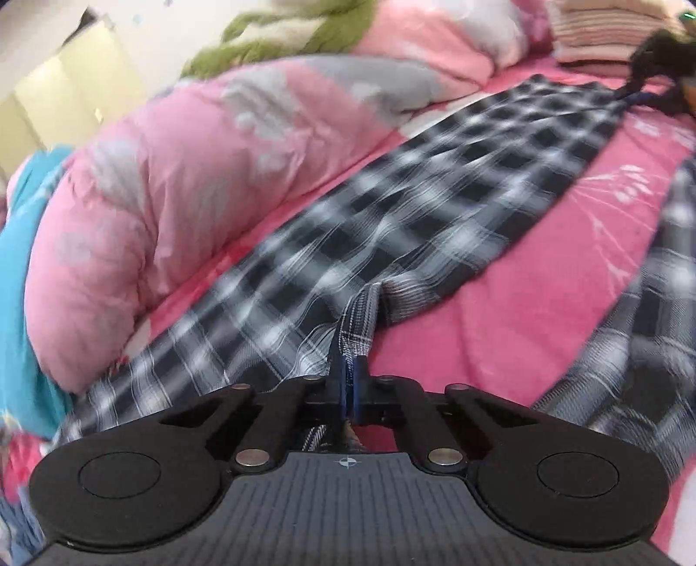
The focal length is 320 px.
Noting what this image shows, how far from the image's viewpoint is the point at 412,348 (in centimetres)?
18.3

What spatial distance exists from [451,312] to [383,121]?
0.329 metres

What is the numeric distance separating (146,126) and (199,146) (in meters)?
0.080

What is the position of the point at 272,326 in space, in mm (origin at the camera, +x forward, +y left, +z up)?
(246, 59, -32)

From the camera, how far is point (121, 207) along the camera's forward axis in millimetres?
297

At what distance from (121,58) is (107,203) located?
1889mm

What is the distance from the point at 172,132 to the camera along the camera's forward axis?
29.4 cm

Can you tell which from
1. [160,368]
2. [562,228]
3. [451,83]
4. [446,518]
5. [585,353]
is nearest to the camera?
[446,518]

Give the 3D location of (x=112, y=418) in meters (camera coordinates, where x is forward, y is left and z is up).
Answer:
(0.233, 0.228, -0.128)

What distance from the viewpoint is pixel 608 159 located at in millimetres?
221

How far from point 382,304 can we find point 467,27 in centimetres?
50.7

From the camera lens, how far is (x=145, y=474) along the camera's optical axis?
0.049m

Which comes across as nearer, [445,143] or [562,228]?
[562,228]

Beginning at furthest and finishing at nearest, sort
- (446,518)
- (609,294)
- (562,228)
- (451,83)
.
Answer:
(451,83), (562,228), (609,294), (446,518)

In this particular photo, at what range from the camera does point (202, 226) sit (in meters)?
0.333

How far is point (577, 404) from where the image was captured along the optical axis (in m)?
0.108

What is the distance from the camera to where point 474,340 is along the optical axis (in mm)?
166

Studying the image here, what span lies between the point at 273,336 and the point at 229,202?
0.183 meters

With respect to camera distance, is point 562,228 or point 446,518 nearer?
point 446,518

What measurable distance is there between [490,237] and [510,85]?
0.438 metres

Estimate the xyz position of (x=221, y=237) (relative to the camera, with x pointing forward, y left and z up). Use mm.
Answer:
(356, 149, 56)

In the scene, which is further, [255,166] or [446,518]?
[255,166]

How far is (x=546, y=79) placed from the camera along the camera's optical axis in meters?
0.417
